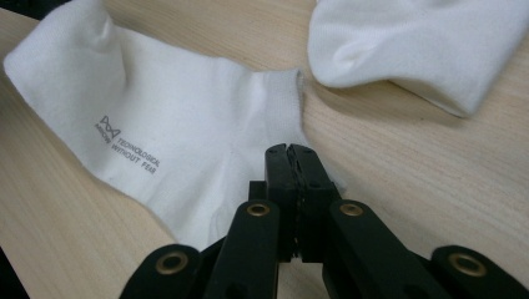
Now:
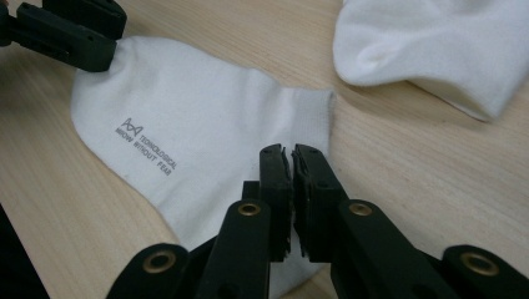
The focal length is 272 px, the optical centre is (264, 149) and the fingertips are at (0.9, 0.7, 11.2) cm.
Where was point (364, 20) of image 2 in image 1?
[337, 18]
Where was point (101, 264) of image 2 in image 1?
[85, 274]
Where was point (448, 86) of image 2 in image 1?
[423, 84]
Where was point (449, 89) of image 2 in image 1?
[425, 87]
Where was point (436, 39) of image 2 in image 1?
[410, 35]
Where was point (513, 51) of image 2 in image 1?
[488, 44]
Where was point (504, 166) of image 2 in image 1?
[482, 162]
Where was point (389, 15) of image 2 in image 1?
[363, 12]
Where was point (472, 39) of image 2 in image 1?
[446, 33]
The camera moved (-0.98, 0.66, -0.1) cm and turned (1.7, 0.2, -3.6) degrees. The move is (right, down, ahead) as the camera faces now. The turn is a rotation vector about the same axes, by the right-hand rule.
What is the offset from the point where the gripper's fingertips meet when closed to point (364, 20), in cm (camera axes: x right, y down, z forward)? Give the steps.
Same point in image 1: (337, 18)
Lens distortion: small
Without the rotation = (337, 18) rotated by (-1.7, -0.2, 3.6) degrees = (343, 33)
Shift in x = 343 - 364 = -21 px
Pixels from centre = 343 - 264 = 79 px
Depth = (focal length * move right - pixels from centre * move ahead) / shift = (272 * (-0.98) - 79 * (-0.1)) / (-21) = (-266.56 - (-7.9)) / (-21) = -258.66 / (-21) = 12.3 cm
Right of the camera = (x - centre x) * depth / focal length = (364 - 264) * 12.3 / 272 = 4.5 cm
Down from the camera = (y - centre y) * depth / focal length = (20 - 149) * 12.3 / 272 = -5.8 cm
From the fingertips = (right, down, depth) - fingertips = (4.5, -5.8, 12.3) - (0.9, 0.7, 11.2) = (3.6, -6.5, 1.1) cm
Between the fingers? no
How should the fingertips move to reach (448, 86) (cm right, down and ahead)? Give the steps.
Same point in image 1: (423, 84)
Lens distortion: small
Without the rotation = (423, 84) rotated by (-1.7, -0.2, 3.6) degrees = (424, 103)
Shift in x = 424 - 448 = -24 px
Pixels from centre = 424 - 264 = 160 px
Depth = (focal length * move right - pixels from centre * move ahead) / shift = (272 * (-0.98) - 160 * (-0.1)) / (-24) = (-266.56 - (-16)) / (-24) = -250.56 / (-24) = 10.4 cm
Right of the camera = (x - centre x) * depth / focal length = (448 - 264) * 10.4 / 272 = 7.0 cm
Down from the camera = (y - centre y) * depth / focal length = (86 - 149) * 10.4 / 272 = -2.4 cm
From the fingertips = (right, down, depth) - fingertips = (7.0, -2.4, 10.4) - (0.9, 0.7, 11.2) = (6.1, -3.1, -0.8) cm
Between the fingers? no
